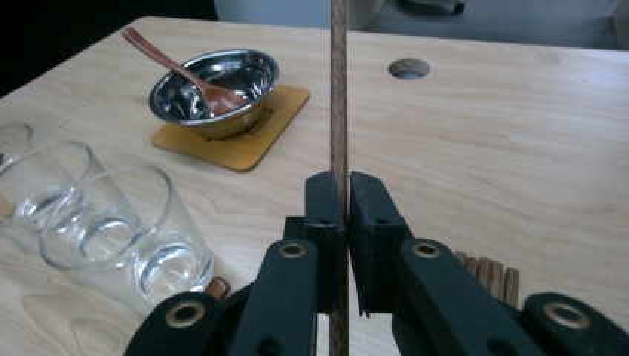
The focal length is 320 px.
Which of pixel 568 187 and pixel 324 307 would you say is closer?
pixel 324 307

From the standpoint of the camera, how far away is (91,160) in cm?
21.3

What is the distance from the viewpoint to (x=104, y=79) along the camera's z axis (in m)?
0.48

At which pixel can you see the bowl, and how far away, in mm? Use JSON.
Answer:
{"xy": [236, 77], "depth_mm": 372}

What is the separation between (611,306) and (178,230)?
26.4 cm

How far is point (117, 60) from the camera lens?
51.7cm

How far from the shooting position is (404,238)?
0.08 metres

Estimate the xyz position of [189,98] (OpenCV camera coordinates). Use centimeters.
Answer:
(-13.6, -8.6, 35.1)

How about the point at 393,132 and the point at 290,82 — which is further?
the point at 290,82

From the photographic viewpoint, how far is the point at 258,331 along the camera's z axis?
0.05 metres

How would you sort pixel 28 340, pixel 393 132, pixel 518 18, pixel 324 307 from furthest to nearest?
pixel 518 18 → pixel 393 132 → pixel 28 340 → pixel 324 307

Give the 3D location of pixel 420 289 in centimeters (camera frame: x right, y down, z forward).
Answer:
(2.0, 2.1, 6.0)

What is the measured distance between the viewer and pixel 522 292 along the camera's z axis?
0.668 ft

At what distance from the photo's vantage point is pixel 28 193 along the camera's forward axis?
240 mm

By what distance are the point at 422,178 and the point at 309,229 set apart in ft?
0.72

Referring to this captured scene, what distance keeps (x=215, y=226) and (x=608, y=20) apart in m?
2.07

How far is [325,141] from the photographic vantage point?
1.057 ft

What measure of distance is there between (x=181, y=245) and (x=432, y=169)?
0.683 ft

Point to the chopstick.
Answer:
[338, 89]
